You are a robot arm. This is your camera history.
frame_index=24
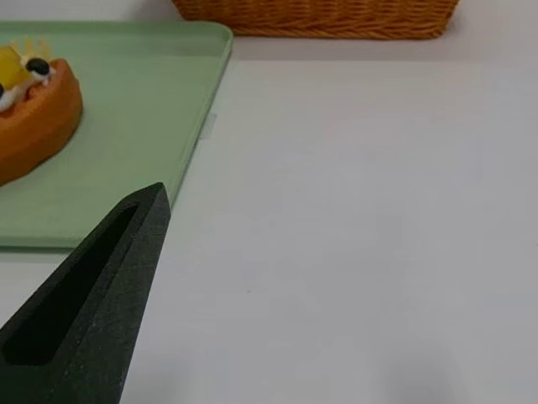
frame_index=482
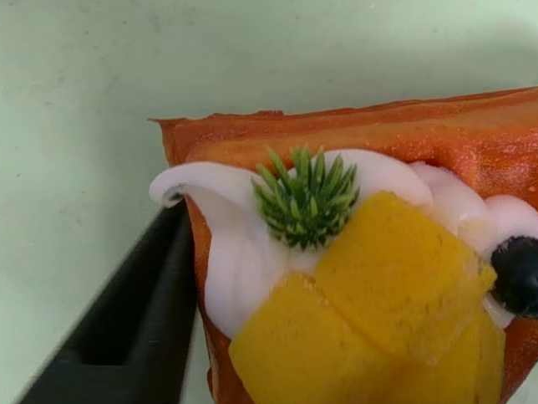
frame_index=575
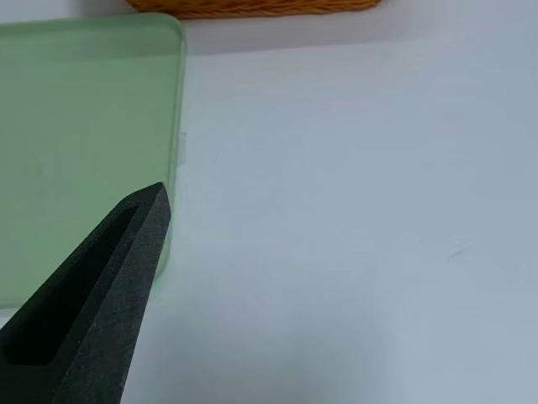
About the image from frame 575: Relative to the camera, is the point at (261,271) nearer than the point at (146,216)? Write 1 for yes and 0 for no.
0

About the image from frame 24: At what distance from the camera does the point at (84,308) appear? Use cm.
Measured from the camera, the point at (84,308) is 8.6 centimetres away.

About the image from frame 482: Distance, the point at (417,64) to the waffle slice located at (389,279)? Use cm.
The 3D distance between the point at (417,64) and the waffle slice located at (389,279) comes to 6.3 centimetres.

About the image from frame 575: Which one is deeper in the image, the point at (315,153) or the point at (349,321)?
Between the point at (315,153) and the point at (349,321), the one that lies farther from the camera is the point at (315,153).

